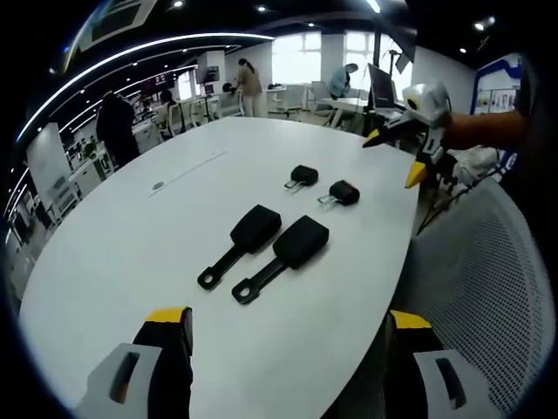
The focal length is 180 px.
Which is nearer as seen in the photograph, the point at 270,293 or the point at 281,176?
the point at 270,293

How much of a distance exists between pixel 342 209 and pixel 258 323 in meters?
0.243

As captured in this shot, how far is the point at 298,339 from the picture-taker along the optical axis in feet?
0.608

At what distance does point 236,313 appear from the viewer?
0.677ft

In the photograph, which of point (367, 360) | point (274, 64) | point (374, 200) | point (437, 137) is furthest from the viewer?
point (274, 64)

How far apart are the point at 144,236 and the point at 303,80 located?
456.5 cm

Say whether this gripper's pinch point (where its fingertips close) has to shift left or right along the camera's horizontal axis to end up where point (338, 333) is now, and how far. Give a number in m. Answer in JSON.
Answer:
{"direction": "right", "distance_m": 0.057}

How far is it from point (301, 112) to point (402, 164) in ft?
11.887

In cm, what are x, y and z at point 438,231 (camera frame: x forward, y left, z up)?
(22.5, -24.1, -1.4)

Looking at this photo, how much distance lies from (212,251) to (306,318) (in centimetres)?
17.3

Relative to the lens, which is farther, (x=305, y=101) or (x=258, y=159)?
(x=305, y=101)

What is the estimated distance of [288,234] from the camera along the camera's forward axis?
263 mm

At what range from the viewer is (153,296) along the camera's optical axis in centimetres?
21.1

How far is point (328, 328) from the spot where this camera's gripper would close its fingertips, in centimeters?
11.2

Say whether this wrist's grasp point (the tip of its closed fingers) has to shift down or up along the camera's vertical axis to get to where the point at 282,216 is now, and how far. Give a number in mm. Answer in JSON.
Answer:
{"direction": "up", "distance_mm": 70}

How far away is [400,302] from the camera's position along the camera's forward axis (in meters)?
0.217

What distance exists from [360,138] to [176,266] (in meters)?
0.716

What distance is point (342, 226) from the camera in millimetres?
308

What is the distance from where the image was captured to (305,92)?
327.6cm

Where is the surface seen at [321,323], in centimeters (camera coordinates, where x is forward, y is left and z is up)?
(19.8, -4.0, -12.1)

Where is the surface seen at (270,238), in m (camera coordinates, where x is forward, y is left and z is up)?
(0.290, 0.028, -0.025)

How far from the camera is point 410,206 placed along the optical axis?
346mm

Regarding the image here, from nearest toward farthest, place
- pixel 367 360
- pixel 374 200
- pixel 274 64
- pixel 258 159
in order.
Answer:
pixel 367 360 < pixel 374 200 < pixel 258 159 < pixel 274 64

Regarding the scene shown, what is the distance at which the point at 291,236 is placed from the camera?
0.260 meters

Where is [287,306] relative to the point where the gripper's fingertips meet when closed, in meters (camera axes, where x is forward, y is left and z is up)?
(0.099, 0.005, -0.047)

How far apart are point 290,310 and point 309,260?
0.260 feet
